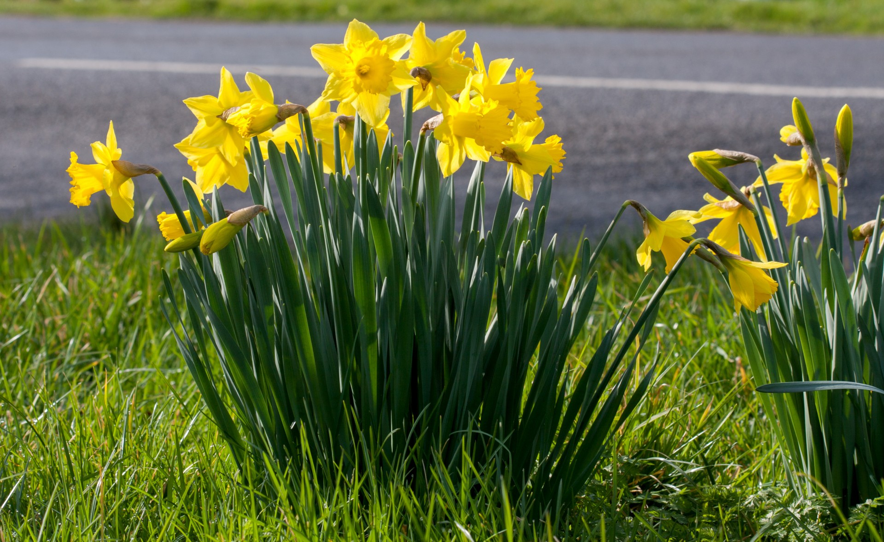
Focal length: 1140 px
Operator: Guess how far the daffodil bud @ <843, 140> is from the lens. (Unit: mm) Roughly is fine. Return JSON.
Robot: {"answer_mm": 1014}
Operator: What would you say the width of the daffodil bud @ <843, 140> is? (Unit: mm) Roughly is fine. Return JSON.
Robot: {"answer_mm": 16}
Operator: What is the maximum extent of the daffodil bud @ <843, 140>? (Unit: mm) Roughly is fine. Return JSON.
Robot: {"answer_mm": 67}
